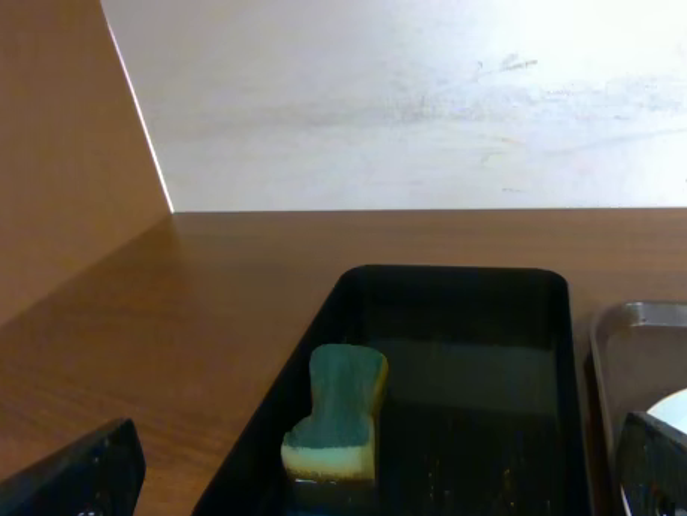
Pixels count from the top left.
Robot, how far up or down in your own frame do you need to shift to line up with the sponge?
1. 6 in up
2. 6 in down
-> 2.
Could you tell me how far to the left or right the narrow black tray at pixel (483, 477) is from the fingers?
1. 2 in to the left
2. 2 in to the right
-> 2.
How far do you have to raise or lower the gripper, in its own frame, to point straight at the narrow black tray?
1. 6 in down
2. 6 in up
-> 1.
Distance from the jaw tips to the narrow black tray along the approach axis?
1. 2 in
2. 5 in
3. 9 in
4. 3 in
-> 2.
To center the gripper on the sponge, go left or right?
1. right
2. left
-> 2.
